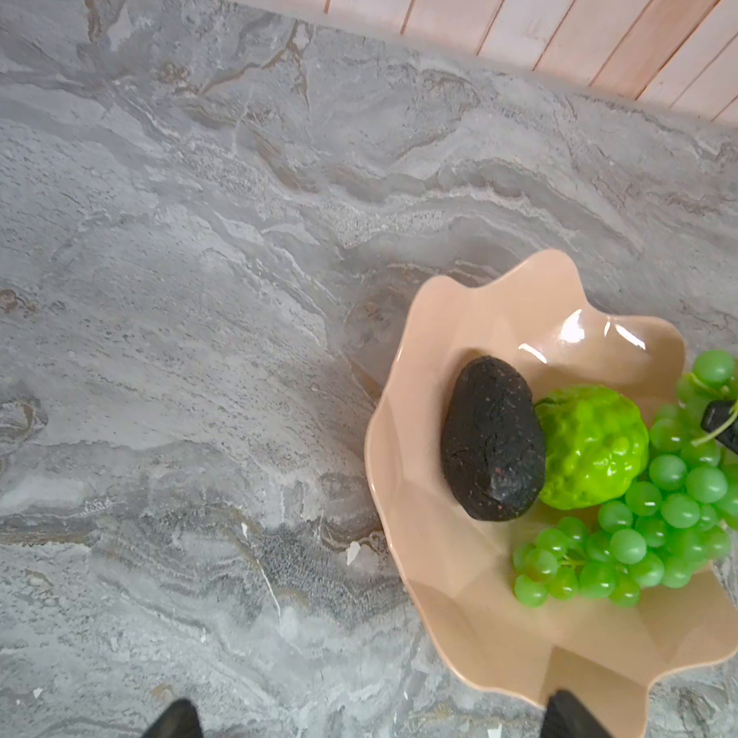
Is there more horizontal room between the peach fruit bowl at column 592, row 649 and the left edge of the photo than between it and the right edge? yes
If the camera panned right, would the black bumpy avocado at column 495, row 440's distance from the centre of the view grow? no
